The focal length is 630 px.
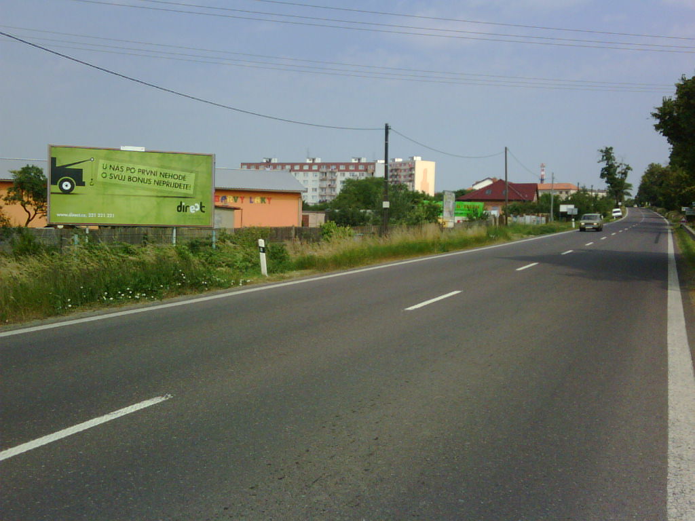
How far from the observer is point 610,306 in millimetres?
10578

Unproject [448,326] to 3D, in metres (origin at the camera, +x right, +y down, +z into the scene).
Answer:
(1.40, 0.92, 8.68)

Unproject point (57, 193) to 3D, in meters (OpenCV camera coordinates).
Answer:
(-8.53, -1.97, 18.44)

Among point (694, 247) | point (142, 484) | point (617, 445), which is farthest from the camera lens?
point (694, 247)

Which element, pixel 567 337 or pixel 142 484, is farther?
pixel 567 337

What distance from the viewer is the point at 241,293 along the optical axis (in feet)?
39.6

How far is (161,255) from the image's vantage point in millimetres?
14016

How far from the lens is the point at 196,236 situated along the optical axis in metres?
19.6

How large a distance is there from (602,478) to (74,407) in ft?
13.1

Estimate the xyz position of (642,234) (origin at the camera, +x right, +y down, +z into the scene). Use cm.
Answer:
(2058, -182, 4375)

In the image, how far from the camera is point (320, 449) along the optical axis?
14.0 ft

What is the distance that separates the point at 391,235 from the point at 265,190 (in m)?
28.0

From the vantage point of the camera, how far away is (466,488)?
370cm

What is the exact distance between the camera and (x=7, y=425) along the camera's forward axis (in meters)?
4.68

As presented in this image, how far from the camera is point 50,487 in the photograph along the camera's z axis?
368 centimetres

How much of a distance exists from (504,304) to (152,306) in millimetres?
5933

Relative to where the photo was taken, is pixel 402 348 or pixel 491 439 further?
pixel 402 348

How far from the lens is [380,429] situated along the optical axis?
467cm

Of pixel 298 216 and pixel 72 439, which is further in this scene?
pixel 298 216

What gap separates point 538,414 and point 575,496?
1405 mm

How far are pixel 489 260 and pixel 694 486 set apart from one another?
16786mm

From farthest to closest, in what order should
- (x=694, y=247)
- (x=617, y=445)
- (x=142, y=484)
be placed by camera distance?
1. (x=694, y=247)
2. (x=617, y=445)
3. (x=142, y=484)

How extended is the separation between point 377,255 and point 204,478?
16.6 metres
